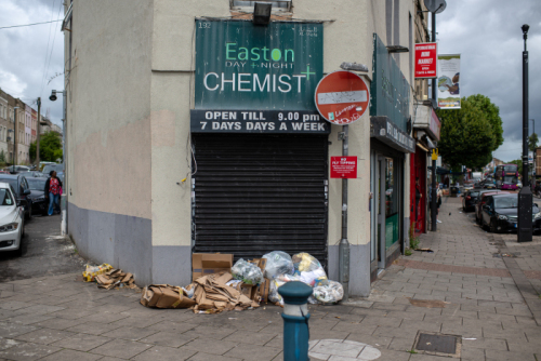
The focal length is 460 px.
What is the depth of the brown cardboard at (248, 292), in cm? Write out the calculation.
Opposite edges: (240, 290), (256, 290)
Physical span: about 22.8 cm
Span in the image = 256 - 240 = 16 px
Depth = focal length * physical span / span in the image = 460 * 22.8 / 16 = 655.5 cm
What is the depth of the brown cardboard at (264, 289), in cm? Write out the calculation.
Opposite edges: (265, 277), (261, 302)
Physical span: about 34.9 cm
Span in the image = sqrt((265 - 261)^2 + (302 - 277)^2) = 25 px
Depth = focal length * physical span / span in the image = 460 * 34.9 / 25 = 642.2 cm
